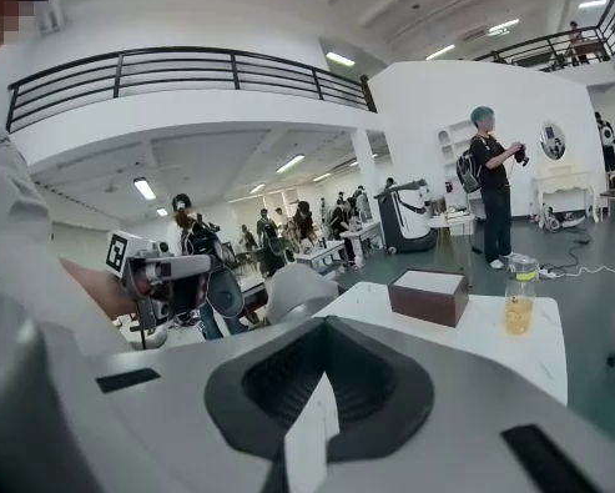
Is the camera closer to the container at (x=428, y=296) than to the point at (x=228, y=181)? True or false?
true
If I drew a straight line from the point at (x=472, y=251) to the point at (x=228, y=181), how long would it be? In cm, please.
around 536.4 centimetres
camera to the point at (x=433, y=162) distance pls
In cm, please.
around 275.7 centimetres
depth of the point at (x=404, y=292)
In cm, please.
around 47.4 centimetres
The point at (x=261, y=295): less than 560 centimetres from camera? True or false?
true
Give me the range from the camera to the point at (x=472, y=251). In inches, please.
around 77.3 inches
